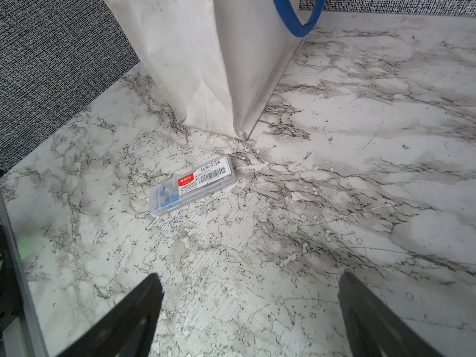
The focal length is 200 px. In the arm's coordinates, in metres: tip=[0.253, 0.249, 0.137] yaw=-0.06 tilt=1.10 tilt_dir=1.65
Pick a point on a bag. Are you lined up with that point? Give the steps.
Bag: at (215, 50)
Spot straight below the gripper: (281, 307)
Offset right in the picture ≈ -0.040 m
Offset up in the picture ≈ 0.221 m
Picture right, in the arm's axes = (cos(yaw), sin(yaw)) = (cos(-0.06), sin(-0.06)) = (0.998, -0.060)
Picture up, in the arm's axes = (-sin(yaw), cos(yaw)) = (0.060, 0.998)
Move = offset right × picture right + offset up × picture up = -0.040 × (0.998, -0.060) + 0.221 × (0.060, 0.998) = (-0.027, 0.223) m
Target = tip + move = (0.253, 0.249) + (-0.027, 0.223) = (0.226, 0.472) m
Distance to move = √((-0.027)² + 0.223²) = 0.225 m
Lined up (within 0.02 m)? 0.225 ≥ 0.02, so no
